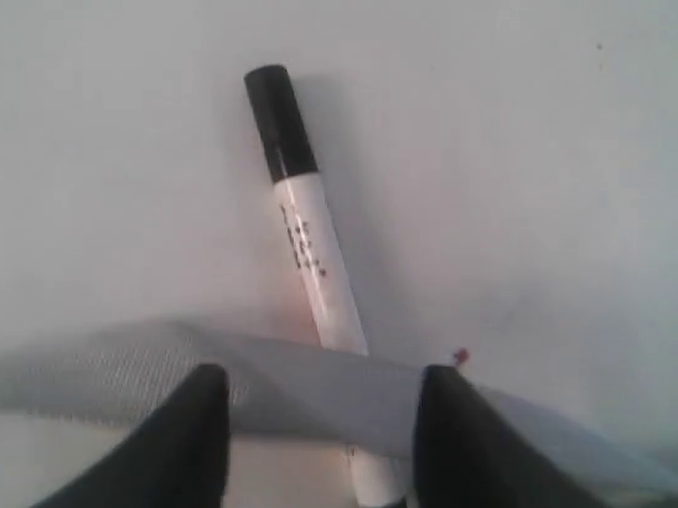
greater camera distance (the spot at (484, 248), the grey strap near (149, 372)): The spot at (484, 248)
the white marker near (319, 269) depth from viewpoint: 169 mm
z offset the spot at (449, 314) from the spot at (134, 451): 113 mm
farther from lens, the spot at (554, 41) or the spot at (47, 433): The spot at (554, 41)
